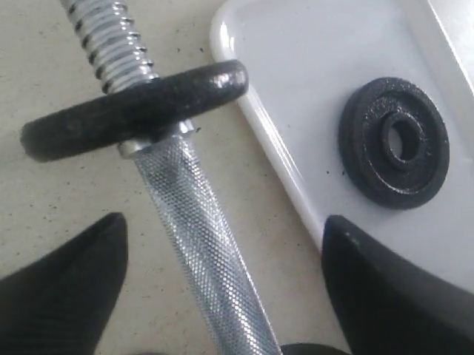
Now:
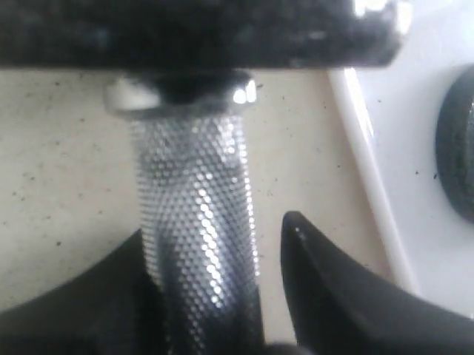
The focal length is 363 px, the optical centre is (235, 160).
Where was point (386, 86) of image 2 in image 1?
[291, 116]
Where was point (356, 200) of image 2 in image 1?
[281, 195]
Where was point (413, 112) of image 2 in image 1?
[316, 129]
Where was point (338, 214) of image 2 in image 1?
[269, 206]
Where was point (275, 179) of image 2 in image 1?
[220, 187]
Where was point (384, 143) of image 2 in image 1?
[297, 153]
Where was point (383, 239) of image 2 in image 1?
[307, 220]
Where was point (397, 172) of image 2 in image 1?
[310, 172]
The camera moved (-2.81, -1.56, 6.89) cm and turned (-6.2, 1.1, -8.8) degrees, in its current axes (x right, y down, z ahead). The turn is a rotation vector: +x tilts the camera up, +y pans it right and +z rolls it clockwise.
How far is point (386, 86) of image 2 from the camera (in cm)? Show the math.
Same point in image 1: (291, 116)
Lens distortion: small
Corrected for the turn = (291, 116) rotated by (6.2, -1.1, 8.8) degrees = (294, 85)
Shift in x = 294 - 386 = -92 px
Pixels from centre = 294 - 235 = 59 px
Depth = (focal length · move right - pixels from centre · move ahead) / shift = (363 · (-2.81) - 59 · 6.89) / (-92) = (-1020.03 - 406.51) / (-92) = -1426.54 / (-92) = 15.5 cm
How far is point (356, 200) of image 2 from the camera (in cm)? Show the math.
Same point in image 1: (281, 195)
Lens distortion: small
Corrected for the turn = (281, 195) rotated by (6.2, -1.1, 8.8) degrees = (271, 162)
Shift in x = 271 - 356 = -85 px
Pixels from centre = 271 - 235 = 36 px
Depth = (focal length · move right - pixels from centre · move ahead) / shift = (363 · (-2.81) - 36 · 6.89) / (-85) = (-1020.03 - 248.04) / (-85) = -1268.07 / (-85) = 14.9 cm
